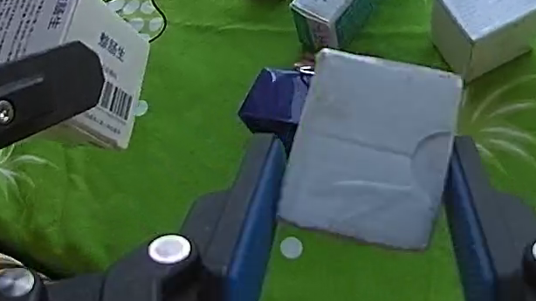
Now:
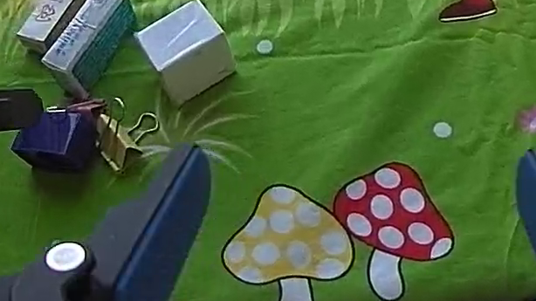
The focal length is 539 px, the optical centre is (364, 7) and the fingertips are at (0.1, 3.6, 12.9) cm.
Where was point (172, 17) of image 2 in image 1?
out of view
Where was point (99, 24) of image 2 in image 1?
out of view
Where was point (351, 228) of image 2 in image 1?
out of view
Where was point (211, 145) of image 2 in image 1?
[508, 135]
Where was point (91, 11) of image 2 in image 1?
out of view
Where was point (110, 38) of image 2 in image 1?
out of view
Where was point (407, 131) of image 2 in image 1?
out of view
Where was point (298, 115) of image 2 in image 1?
out of view
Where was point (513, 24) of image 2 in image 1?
out of view
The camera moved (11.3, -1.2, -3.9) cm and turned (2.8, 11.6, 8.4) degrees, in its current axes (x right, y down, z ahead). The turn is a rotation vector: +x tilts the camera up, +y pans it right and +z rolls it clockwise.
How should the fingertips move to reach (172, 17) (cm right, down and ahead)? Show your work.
Match in image 1: out of view, so can't triangulate
Depth by eye ≈ 29.7 cm
Right of the camera ≈ -11.1 cm
Down from the camera ≈ 0.5 cm
From the fingertips = (right, down, depth) - fingertips = (-11.1, 0.5, 29.7) - (0.1, 3.6, 12.9) = (-11.2, -3.1, 16.8) cm
Between the fingers? no
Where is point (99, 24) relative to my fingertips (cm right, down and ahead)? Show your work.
Match in image 1: out of view, so can't triangulate
Depth by eye ≈ 30.9 cm
Right of the camera ≈ -16.6 cm
Down from the camera ≈ 1.1 cm
From the fingertips = (right, down, depth) - fingertips = (-16.6, 1.1, 30.9) - (0.1, 3.6, 12.9) = (-16.7, -2.5, 18.0) cm
Between the fingers? no
